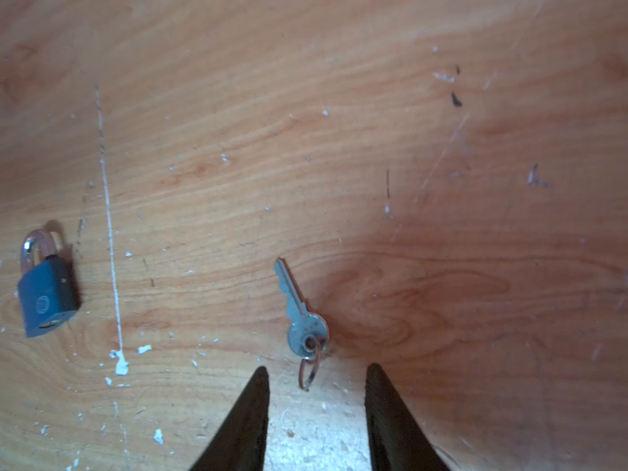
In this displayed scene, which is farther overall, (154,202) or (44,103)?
(44,103)

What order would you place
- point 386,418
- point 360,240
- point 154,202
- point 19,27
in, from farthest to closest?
point 19,27 > point 154,202 > point 360,240 > point 386,418

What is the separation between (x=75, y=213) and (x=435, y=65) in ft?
0.761

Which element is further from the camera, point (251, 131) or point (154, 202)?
point (154, 202)

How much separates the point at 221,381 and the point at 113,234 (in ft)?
0.364

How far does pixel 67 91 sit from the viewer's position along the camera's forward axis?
0.195 m

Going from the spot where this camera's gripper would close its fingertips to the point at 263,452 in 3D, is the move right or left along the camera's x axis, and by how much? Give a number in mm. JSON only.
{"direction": "left", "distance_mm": 17}

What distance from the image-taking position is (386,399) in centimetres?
7.6

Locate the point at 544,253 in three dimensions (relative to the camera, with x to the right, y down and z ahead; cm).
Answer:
(8.1, 0.6, 9.0)

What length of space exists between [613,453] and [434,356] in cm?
5.5

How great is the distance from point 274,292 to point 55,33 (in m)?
0.263

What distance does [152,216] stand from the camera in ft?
0.517

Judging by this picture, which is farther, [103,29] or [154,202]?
[103,29]

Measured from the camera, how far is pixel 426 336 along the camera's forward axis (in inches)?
4.03

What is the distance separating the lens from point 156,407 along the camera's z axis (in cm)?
14.8

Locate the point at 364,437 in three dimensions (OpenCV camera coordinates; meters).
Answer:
(0.020, 0.076, 0.109)

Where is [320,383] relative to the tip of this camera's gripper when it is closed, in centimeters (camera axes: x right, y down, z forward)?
(0.2, 1.2, 2.0)

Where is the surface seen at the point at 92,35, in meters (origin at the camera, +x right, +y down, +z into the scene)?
(-0.159, -0.134, 0.188)

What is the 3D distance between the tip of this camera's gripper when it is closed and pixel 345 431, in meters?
0.034

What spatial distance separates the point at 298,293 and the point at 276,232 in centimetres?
2.9

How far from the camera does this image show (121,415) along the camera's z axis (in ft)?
0.517

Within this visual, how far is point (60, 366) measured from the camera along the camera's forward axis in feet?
0.590

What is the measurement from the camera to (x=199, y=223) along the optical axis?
5.70 inches

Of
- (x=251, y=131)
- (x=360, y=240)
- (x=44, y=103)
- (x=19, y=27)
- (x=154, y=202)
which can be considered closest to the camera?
(x=360, y=240)

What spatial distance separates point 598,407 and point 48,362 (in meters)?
0.290

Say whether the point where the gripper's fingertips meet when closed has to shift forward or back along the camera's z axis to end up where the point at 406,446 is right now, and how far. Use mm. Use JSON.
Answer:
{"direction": "back", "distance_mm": 34}

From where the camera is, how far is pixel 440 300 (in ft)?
0.332
